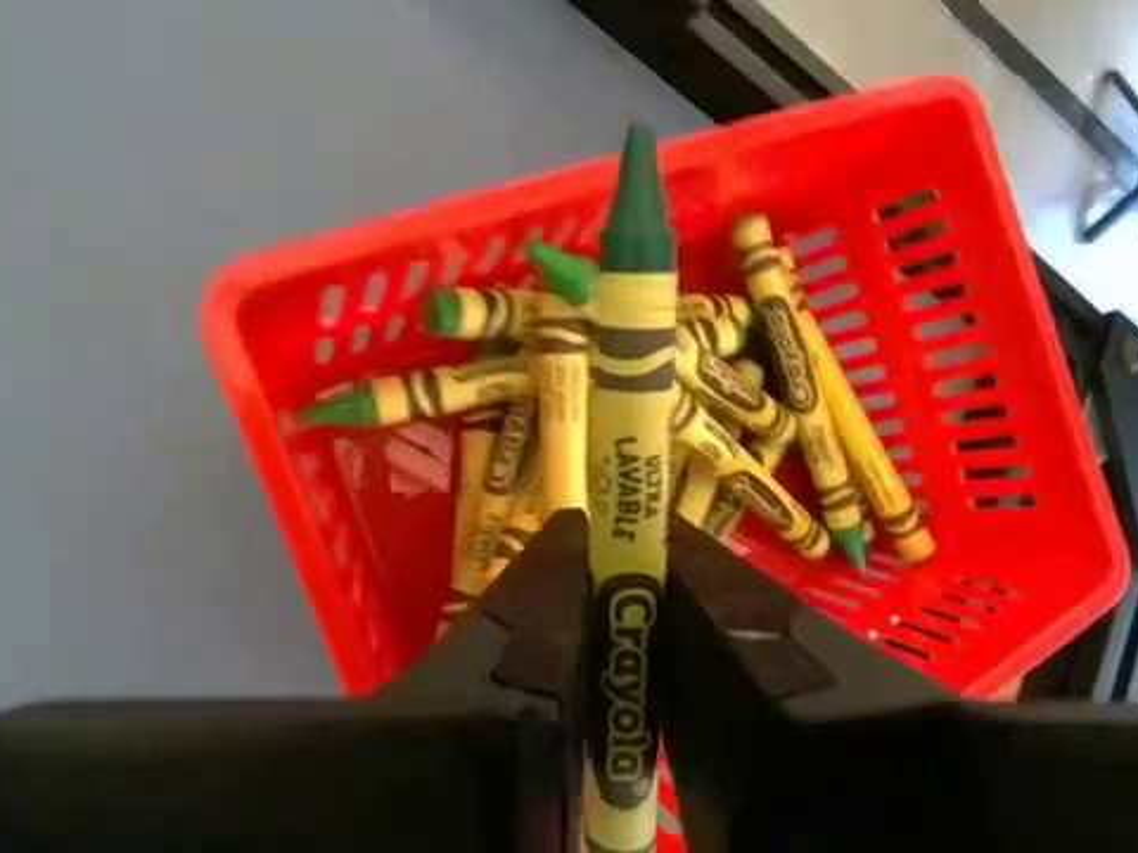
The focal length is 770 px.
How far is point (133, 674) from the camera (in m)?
0.14
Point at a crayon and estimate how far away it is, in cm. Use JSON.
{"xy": [793, 330], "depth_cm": 17.5}
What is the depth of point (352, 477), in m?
0.16
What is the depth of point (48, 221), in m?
0.14
